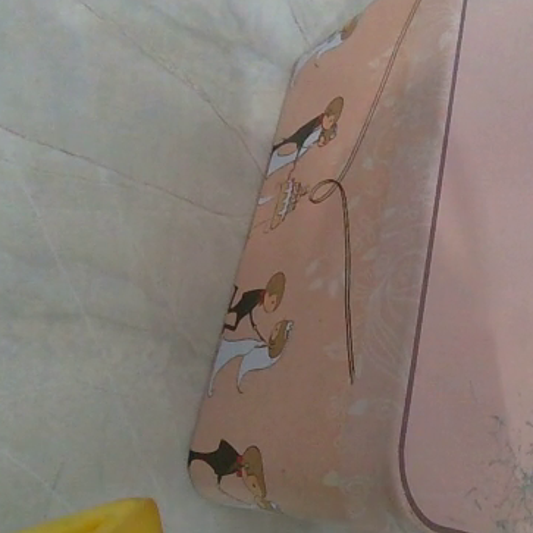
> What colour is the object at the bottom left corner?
Yellow
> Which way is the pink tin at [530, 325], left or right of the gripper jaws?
right
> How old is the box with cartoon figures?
I can't tell its age from the photo.
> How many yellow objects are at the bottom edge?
One
